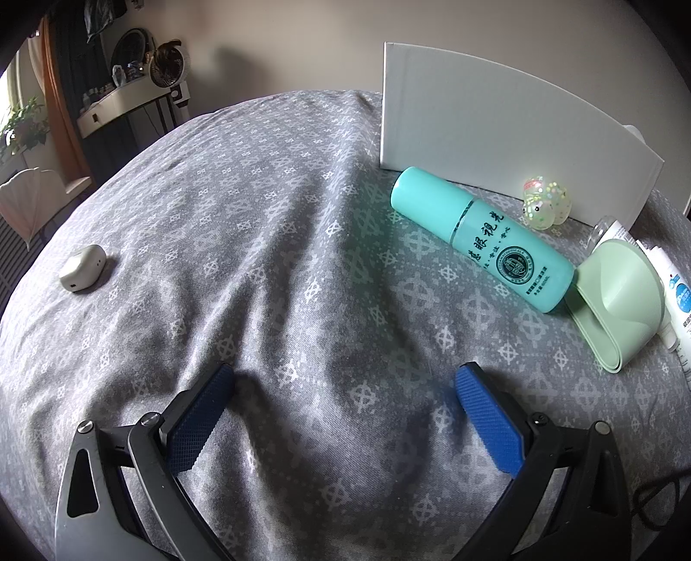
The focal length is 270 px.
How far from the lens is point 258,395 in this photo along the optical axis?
9.7 cm

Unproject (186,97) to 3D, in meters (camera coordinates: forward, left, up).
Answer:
(0.830, 0.713, 0.856)

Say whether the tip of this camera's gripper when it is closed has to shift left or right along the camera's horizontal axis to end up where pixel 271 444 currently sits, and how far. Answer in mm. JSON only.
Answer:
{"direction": "left", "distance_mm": 26}

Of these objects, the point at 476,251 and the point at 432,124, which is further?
the point at 432,124

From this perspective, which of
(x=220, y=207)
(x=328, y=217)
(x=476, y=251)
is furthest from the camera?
(x=220, y=207)

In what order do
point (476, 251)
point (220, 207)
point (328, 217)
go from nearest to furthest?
point (476, 251), point (328, 217), point (220, 207)

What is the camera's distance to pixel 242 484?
7.2 centimetres

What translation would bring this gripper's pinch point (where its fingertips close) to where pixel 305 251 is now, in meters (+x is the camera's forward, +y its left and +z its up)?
(0.017, 0.020, 0.053)

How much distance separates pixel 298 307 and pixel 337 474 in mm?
76

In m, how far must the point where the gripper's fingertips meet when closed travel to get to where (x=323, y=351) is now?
0.03

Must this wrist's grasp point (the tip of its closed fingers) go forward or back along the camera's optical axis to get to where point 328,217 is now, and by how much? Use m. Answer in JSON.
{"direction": "forward", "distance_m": 0.028}

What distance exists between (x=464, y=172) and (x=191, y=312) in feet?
0.71

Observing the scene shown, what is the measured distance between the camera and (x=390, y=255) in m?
0.15

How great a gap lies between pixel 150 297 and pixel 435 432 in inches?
6.49

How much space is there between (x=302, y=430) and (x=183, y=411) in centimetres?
4.4

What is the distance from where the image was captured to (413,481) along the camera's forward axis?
7.5cm

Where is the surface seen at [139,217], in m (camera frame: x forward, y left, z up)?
(0.190, 0.190, 0.063)

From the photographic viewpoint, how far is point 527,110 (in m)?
0.12

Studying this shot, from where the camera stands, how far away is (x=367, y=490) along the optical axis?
7.3 cm

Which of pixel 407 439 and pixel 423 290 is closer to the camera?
pixel 407 439

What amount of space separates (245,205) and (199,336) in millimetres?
110

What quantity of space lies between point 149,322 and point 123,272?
6.5 cm

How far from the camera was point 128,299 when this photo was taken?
12.7 centimetres

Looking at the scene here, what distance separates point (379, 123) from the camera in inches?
11.22

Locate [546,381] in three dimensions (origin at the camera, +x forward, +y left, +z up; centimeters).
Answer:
(9.5, -10.0, -4.8)

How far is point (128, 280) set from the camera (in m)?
0.14

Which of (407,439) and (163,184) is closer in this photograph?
(407,439)
